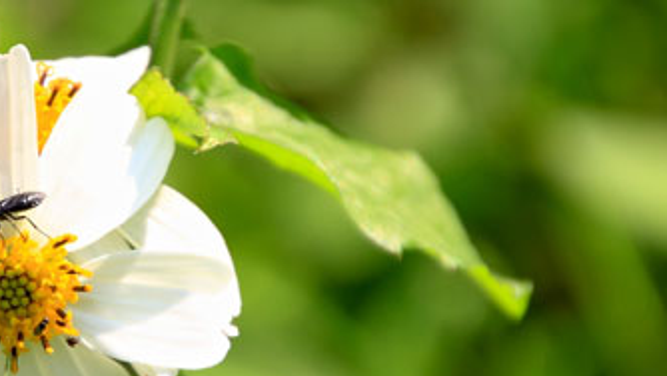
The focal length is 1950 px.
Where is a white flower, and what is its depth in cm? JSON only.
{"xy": [44, 263], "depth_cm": 14.3}
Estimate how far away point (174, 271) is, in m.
0.14
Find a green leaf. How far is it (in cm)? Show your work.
Pixel: (346, 171)
Endpoints: (190, 71), (526, 295)
Size in pixels = √((526 - 190)² + (295 - 71)²) = 404 px
Real size ≈ 3.3 cm
Depth = focal length × real size / size in pixels = 1950 × 3.3 / 404 = 15.9 cm
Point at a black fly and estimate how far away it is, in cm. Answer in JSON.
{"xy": [10, 209], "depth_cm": 13.9}
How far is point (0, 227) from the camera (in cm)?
14.3
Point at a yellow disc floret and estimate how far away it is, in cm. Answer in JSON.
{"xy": [16, 291], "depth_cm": 14.3}
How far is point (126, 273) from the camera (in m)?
0.14
